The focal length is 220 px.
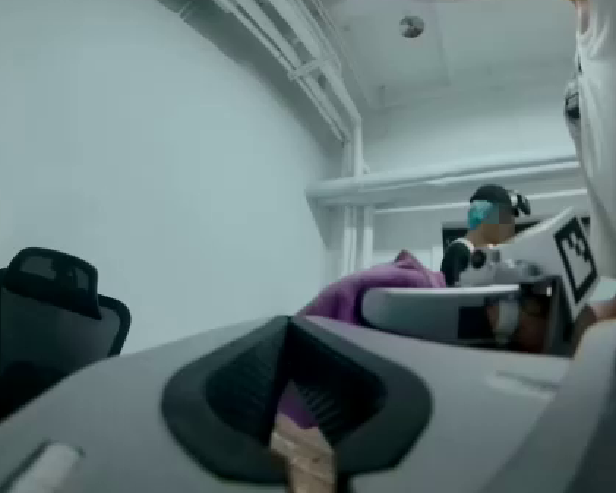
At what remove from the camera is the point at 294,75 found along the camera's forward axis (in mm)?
1562

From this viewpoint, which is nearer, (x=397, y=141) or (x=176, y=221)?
(x=176, y=221)

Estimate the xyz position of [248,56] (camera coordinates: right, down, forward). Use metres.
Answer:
(-0.491, -1.684, 1.467)

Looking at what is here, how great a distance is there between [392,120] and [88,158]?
9.391ft

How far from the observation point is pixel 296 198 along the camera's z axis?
2.17m

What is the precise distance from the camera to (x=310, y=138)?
2364mm

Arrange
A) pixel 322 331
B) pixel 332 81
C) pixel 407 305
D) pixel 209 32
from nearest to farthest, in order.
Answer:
pixel 322 331
pixel 407 305
pixel 209 32
pixel 332 81

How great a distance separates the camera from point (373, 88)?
2261 mm

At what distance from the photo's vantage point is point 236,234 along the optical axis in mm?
1559

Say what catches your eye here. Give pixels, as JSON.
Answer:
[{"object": "chair", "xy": [46, 329]}]

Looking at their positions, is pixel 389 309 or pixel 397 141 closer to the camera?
pixel 389 309

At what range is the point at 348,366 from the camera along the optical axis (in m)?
0.08

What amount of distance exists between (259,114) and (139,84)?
1.03m

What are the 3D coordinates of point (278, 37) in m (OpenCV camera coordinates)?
(-0.174, -1.586, 1.221)

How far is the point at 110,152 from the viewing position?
0.77 meters

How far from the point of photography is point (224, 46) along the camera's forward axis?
1255 mm

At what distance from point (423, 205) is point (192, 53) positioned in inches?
99.29

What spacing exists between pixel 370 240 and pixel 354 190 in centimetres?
53.9
